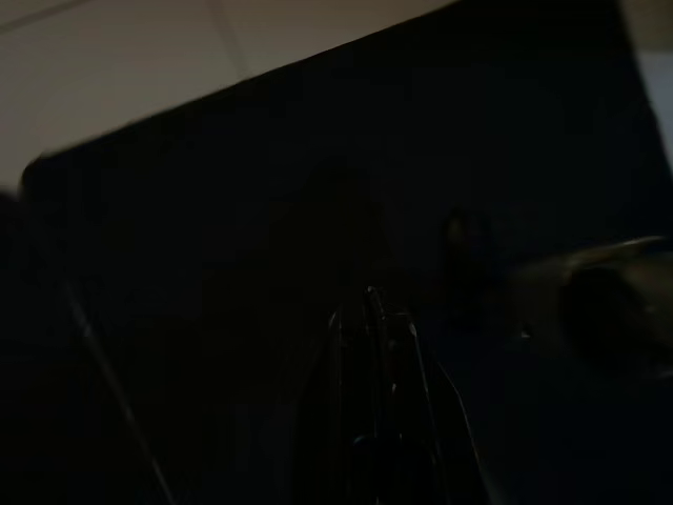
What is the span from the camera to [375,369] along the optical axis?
0.077 meters

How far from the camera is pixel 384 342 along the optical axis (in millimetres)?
82

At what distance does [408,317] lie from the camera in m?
0.089

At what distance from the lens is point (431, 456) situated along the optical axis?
0.065 meters
